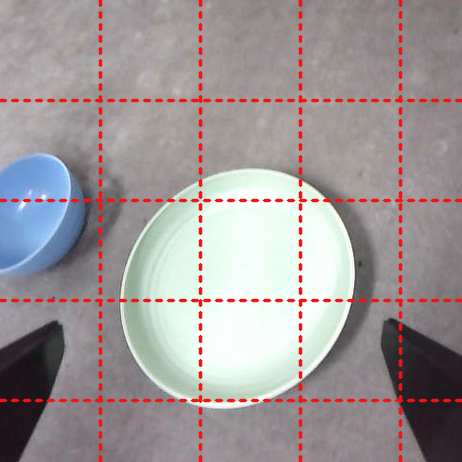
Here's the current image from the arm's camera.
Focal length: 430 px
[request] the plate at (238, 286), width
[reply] 191 mm
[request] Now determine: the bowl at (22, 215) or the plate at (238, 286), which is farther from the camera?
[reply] The bowl
